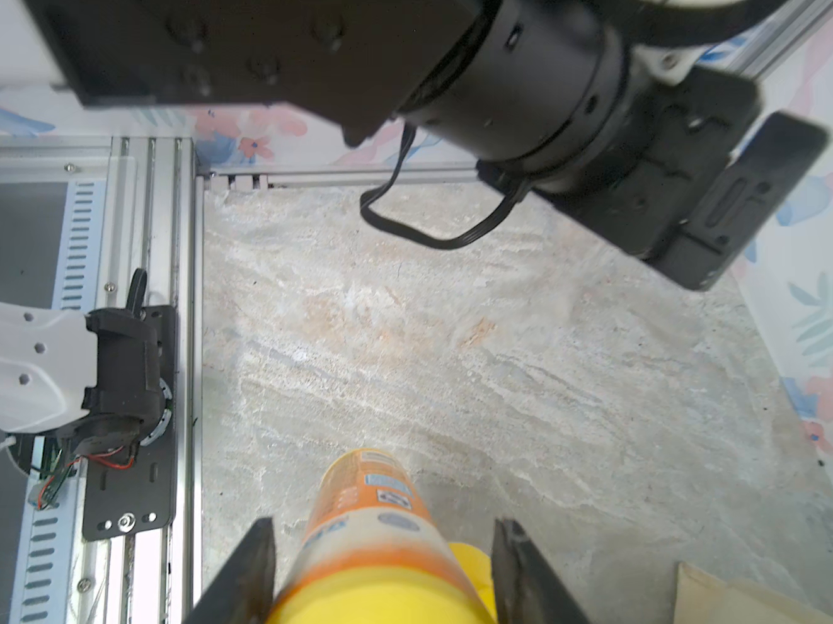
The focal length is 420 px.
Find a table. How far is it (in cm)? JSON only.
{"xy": [537, 382], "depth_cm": 49.1}
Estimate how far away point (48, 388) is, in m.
0.247
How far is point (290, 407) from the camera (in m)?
0.434
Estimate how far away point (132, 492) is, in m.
0.377
